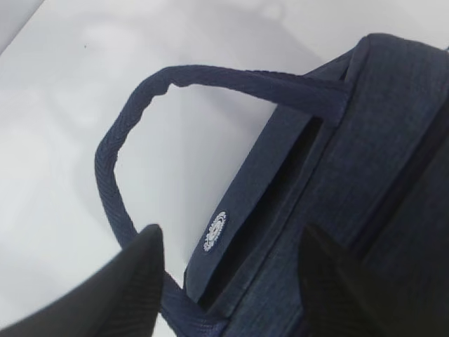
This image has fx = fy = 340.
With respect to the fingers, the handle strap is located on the right.
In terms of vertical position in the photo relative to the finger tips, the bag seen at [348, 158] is further up.
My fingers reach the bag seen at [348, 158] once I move 4.7 centimetres right, 2.5 centimetres up and 3.2 centimetres forward.
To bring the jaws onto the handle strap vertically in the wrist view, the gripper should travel 4.8 centimetres up.
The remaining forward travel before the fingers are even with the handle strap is 4.1 centimetres.
